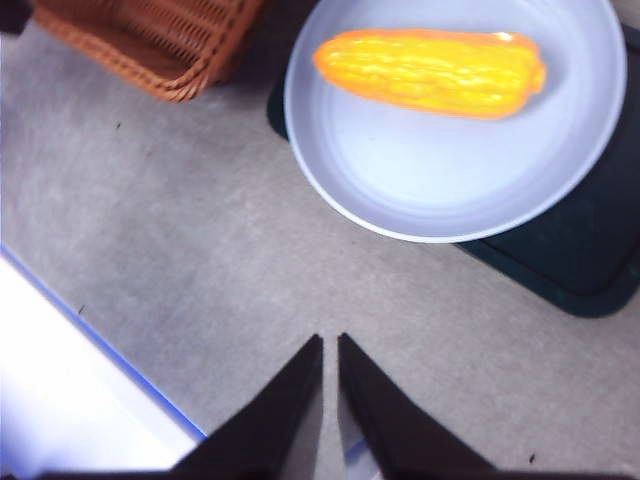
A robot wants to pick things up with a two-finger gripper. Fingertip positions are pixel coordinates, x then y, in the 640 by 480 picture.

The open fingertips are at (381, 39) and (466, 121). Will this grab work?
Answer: No

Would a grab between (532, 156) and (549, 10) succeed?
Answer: No

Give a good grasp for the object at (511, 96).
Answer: [[401, 137], [455, 19]]

